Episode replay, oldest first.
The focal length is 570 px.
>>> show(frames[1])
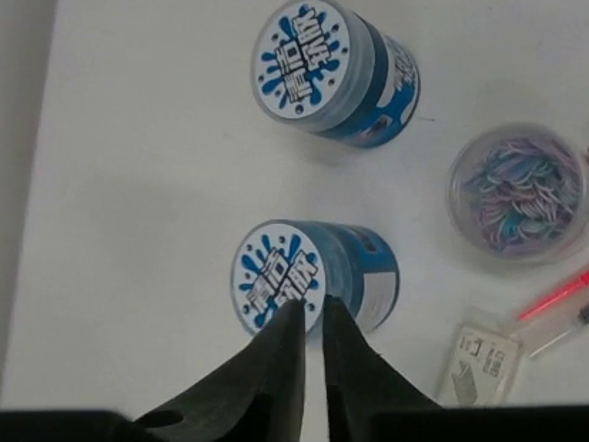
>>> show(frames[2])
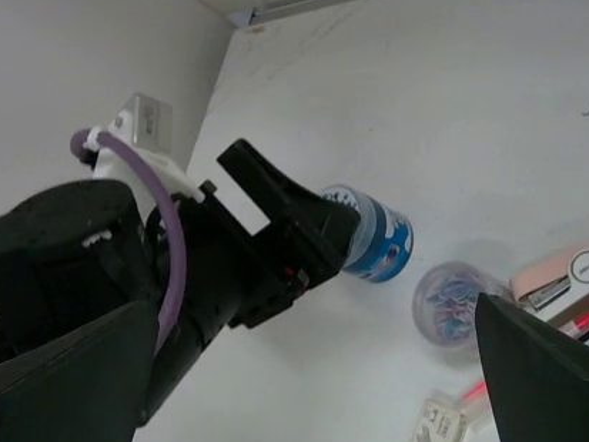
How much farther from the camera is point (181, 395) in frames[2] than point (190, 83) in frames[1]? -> 18.8 cm
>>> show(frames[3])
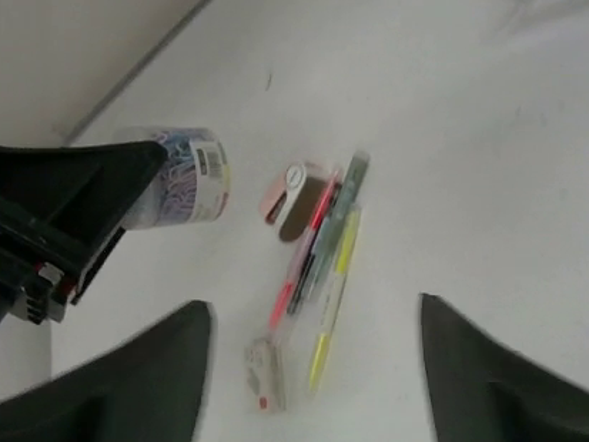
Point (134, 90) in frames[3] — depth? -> 72.3 cm
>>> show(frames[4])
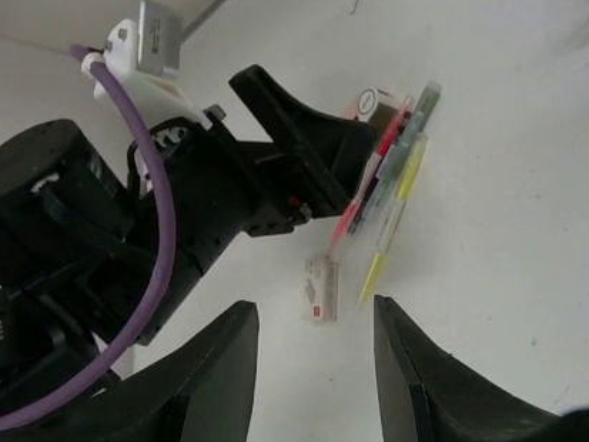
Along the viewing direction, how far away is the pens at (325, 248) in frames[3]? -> 42.8 cm
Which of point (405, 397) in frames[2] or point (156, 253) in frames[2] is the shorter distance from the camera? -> point (156, 253) in frames[2]
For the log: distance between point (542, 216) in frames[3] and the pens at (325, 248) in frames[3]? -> 16.6 cm
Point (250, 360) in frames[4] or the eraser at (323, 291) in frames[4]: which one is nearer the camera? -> point (250, 360) in frames[4]
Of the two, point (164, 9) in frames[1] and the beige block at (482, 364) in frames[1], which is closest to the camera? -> the beige block at (482, 364) in frames[1]
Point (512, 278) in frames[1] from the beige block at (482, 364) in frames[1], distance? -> 4.5 cm
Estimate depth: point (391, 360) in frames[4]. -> 10.3 cm
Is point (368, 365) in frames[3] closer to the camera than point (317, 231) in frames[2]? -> nope
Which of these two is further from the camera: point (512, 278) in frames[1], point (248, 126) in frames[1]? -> point (248, 126) in frames[1]
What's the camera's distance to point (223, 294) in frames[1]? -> 39.3 cm
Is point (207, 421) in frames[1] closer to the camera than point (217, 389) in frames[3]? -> yep
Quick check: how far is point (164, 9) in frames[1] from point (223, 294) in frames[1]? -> 22.8 cm
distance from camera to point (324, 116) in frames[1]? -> 27.1 cm
